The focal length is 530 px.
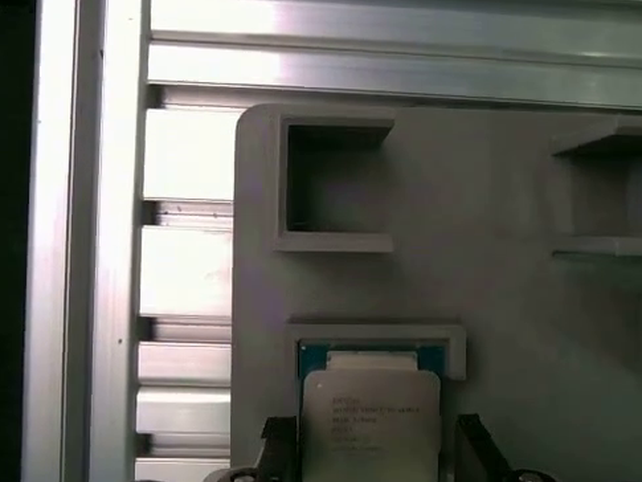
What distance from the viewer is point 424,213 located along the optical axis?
0.177m

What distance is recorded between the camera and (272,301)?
177 mm

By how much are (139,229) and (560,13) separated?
16.8 centimetres

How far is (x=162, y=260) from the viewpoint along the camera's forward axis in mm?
183

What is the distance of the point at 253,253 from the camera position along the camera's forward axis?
177mm

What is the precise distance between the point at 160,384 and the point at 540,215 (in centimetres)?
14.4

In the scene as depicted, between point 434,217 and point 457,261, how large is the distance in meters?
0.017

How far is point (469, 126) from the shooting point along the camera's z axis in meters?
0.177

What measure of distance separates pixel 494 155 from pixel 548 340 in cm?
6.7

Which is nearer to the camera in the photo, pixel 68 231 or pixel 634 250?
pixel 634 250

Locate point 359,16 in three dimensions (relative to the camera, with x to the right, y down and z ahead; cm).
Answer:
(1.4, -7.9, 18.2)

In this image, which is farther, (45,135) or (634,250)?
(45,135)

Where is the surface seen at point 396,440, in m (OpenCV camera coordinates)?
(0.023, 0.061, 0.162)

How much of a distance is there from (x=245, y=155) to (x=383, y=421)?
0.315ft

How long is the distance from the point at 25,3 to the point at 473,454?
1167mm

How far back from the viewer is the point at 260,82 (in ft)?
0.595

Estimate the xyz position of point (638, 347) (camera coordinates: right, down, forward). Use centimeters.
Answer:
(11.1, 3.7, 17.9)

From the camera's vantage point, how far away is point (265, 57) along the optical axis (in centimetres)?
18.1

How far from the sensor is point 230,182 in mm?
182

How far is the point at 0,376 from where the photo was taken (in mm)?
1025
